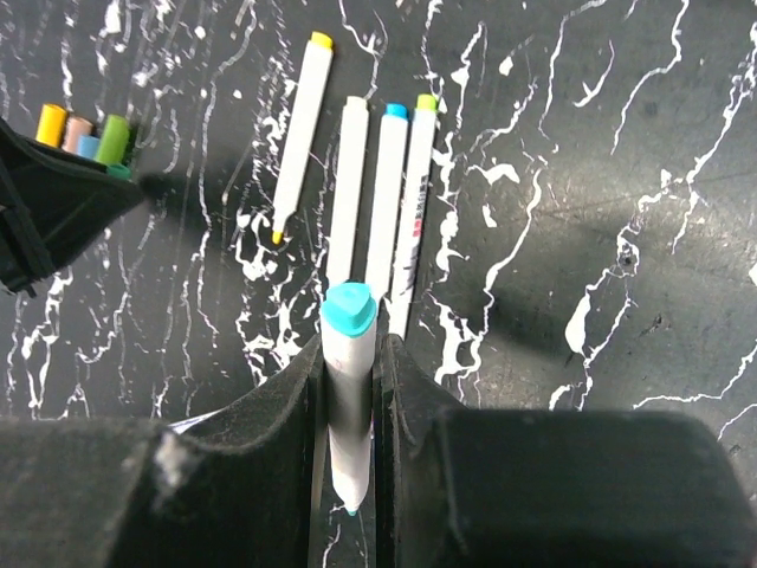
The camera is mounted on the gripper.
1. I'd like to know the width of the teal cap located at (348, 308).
0.012 m.
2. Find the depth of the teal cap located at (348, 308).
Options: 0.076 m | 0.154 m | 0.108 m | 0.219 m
0.108 m
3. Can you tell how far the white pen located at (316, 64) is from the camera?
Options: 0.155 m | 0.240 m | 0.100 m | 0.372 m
0.240 m
